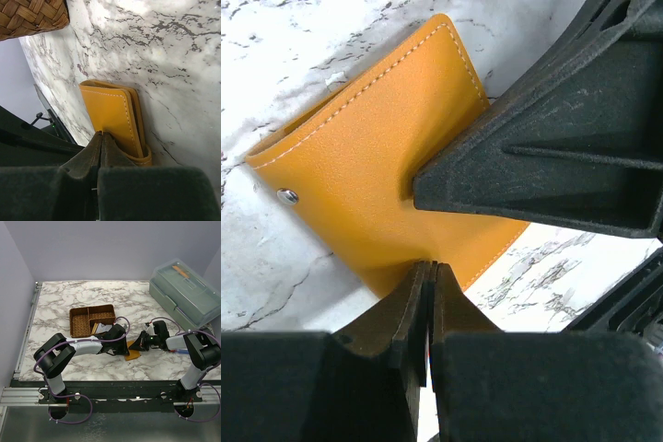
The photo places the card holder at pixel 372,174 at a depth of one hundred twenty-four millimetres.
For point 453,325 versus point 329,144, the deeper object is point 329,144.
Relative to the camera, the metal snap at pixel 287,196 sits at a depth of one hundred sixteen millimetres.
The camera's distance to point 596,391 comes out to thirty millimetres.
Point 275,210 lies at roughly one hundred twenty-four millimetres from the camera.
In this image, the depth of point 428,14 is roughly one hundred twenty-nine millimetres.
